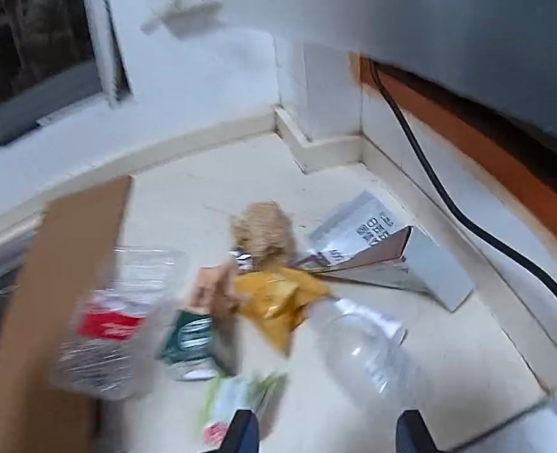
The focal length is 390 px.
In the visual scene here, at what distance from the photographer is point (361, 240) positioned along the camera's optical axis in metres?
0.37

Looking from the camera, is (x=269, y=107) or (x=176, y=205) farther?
(x=269, y=107)

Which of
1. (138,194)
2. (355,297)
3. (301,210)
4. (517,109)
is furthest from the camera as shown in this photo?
(138,194)

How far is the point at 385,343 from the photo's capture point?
293mm

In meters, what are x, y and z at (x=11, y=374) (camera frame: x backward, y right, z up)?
(-0.311, -0.288, -0.131)

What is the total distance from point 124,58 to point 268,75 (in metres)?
0.22

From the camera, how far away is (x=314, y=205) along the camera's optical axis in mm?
451

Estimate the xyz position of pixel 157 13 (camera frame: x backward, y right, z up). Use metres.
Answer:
(-0.447, -0.168, 0.297)

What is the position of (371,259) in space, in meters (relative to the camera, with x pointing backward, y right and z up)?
(-0.294, 0.072, -0.025)

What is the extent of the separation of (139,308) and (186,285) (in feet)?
0.19

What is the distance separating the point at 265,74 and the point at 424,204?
1.093 feet

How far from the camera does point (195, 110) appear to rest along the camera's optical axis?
1.890ft

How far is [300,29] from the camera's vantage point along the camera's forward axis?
11.36 inches

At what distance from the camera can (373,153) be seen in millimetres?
482

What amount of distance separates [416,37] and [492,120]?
11.6 centimetres

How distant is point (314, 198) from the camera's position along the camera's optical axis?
0.46 meters

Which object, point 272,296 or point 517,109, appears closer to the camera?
point 517,109

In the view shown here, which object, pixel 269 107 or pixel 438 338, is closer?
pixel 438 338

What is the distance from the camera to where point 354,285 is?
34.7cm

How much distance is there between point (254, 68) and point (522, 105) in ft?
1.53

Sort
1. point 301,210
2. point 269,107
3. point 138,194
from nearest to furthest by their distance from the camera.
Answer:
point 301,210
point 138,194
point 269,107

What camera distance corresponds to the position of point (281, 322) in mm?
292

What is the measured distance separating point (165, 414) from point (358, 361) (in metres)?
0.16
